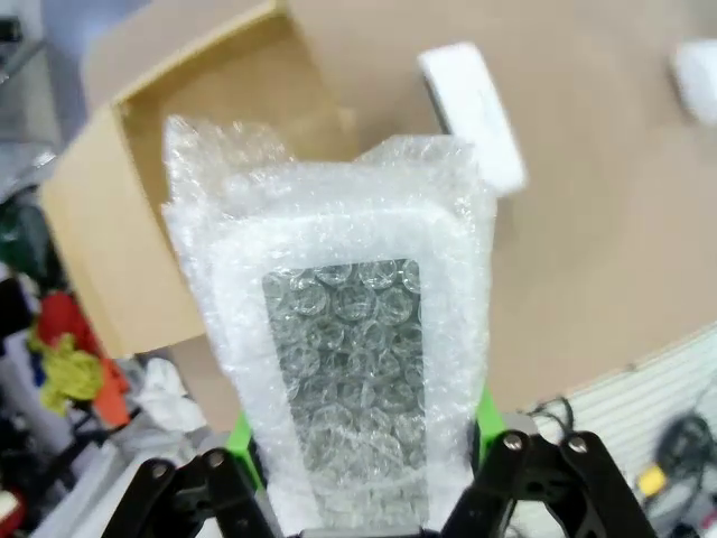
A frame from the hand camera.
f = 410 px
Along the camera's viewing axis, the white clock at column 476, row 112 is 12 in out.
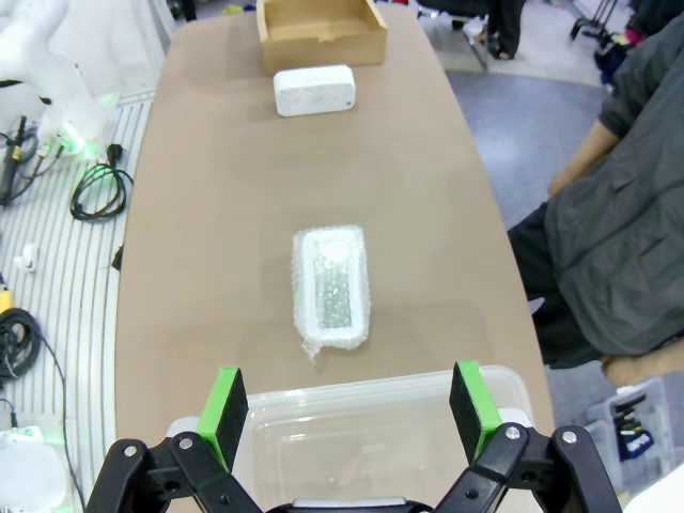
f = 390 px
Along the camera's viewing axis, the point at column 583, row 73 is 90 in out.
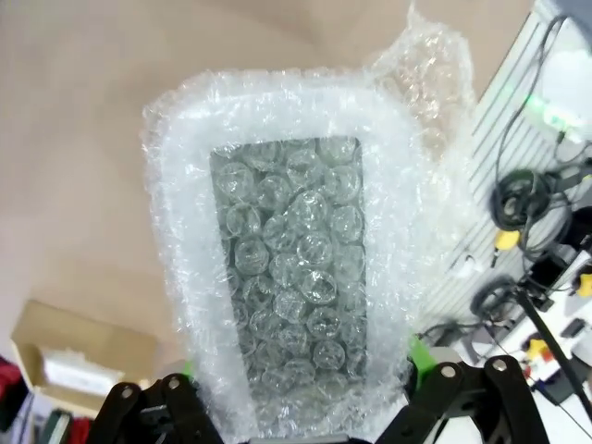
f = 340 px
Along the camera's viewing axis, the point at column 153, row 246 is 16 in out.
